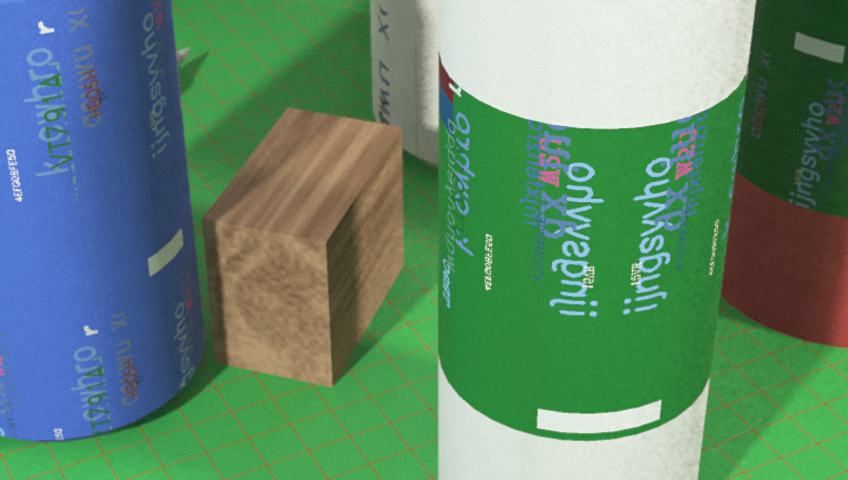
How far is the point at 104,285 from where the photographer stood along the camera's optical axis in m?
0.377

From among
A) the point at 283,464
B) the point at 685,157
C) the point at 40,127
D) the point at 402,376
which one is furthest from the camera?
the point at 402,376

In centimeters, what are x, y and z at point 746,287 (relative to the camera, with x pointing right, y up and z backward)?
(8.5, -1.3, -44.1)

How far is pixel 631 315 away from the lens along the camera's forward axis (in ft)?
1.074

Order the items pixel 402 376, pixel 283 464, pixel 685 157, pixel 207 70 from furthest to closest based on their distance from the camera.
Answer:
pixel 207 70
pixel 402 376
pixel 283 464
pixel 685 157

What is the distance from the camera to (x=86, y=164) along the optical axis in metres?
0.359

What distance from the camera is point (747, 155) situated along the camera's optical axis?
42.3cm

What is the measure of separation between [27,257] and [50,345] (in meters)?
0.025

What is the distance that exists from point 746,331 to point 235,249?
0.137 m

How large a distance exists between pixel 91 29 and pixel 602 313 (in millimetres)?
119

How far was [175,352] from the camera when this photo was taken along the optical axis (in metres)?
0.404

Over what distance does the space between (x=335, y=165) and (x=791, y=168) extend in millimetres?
114

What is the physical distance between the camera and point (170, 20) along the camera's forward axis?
1.218 ft

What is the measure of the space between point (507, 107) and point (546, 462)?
0.275 feet

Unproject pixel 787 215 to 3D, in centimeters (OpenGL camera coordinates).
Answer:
(9.1, 0.6, -42.0)

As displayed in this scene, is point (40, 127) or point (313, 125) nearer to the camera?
point (40, 127)

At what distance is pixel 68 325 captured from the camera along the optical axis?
37.9cm

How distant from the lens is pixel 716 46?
0.987 ft

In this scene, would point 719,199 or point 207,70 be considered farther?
point 207,70

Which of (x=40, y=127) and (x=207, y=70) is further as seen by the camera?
(x=207, y=70)

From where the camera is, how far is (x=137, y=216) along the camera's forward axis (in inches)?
14.75

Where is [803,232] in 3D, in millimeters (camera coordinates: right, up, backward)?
(95, 2, -419)

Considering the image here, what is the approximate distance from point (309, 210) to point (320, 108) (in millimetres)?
133
